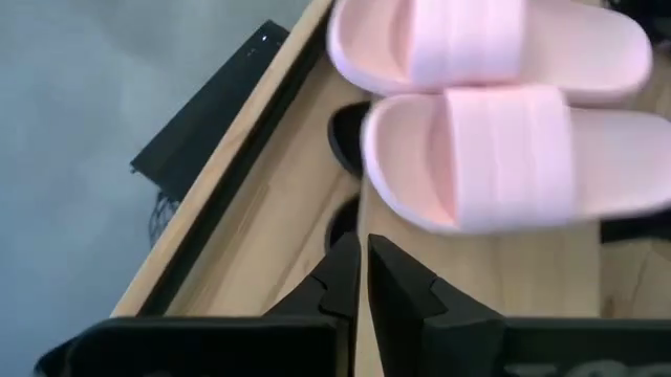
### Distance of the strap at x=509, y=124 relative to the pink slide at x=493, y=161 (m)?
approx 0.028 m

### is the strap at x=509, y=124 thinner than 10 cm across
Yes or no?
yes

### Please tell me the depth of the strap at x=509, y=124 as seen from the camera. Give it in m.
Maybe 0.222 m.

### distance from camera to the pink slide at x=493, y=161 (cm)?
It's 22.0 cm away.

